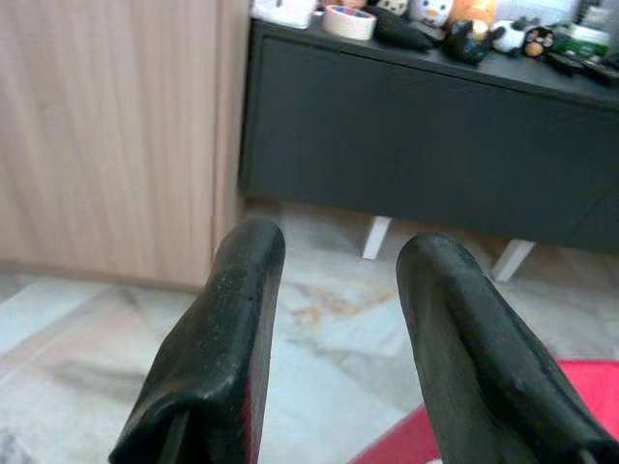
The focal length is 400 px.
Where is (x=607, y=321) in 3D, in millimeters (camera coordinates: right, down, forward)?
(842, 257, 1091)

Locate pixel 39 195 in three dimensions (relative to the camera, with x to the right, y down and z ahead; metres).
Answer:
(-0.457, -0.059, 0.657)

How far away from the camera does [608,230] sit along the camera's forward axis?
2.987 feet

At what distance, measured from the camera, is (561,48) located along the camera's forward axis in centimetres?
99.4

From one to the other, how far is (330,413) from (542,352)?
2.512 feet

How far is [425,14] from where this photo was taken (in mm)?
898

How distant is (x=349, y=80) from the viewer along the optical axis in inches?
27.58

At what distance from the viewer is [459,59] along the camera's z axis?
73.5 cm

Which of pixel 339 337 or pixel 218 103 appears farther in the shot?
pixel 339 337

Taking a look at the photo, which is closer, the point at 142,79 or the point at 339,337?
the point at 142,79

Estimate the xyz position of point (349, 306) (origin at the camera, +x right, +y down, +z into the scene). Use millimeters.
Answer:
(98, 189, 966)

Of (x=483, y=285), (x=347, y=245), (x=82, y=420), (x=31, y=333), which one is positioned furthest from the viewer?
(x=347, y=245)

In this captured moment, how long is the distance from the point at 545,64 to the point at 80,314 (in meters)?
1.150

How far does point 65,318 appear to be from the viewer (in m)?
0.782

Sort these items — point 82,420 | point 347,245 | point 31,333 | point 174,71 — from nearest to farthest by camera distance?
point 174,71
point 82,420
point 31,333
point 347,245

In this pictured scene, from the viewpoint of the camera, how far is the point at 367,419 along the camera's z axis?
0.756 meters

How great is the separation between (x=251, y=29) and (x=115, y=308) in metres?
0.616

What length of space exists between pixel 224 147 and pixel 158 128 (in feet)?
0.327

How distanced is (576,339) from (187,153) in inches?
41.83

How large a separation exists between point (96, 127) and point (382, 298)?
741 millimetres

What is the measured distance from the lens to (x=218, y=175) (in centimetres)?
63.3

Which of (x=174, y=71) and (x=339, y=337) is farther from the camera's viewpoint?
(x=339, y=337)

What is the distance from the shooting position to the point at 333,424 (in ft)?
2.411
